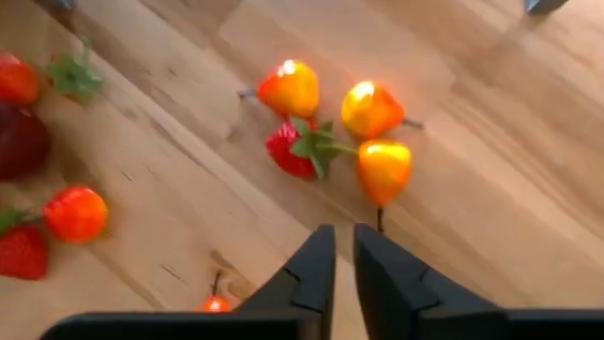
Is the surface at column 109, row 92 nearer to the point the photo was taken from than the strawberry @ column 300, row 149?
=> No.
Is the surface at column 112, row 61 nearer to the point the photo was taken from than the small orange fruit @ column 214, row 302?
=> No.
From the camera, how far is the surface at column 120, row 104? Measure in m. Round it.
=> ~0.22 m.
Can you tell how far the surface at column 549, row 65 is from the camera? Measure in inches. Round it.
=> ~8 in.
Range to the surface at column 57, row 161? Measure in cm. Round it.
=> ~22 cm.
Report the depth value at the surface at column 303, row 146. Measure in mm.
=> ~178 mm.
